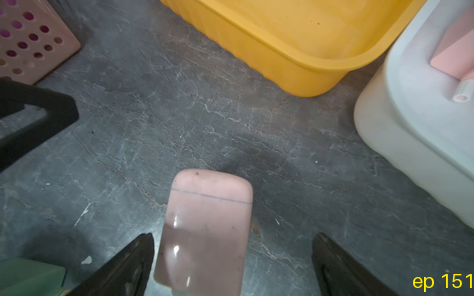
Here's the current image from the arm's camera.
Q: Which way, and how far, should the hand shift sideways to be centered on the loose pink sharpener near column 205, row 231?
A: 1.6 cm left.
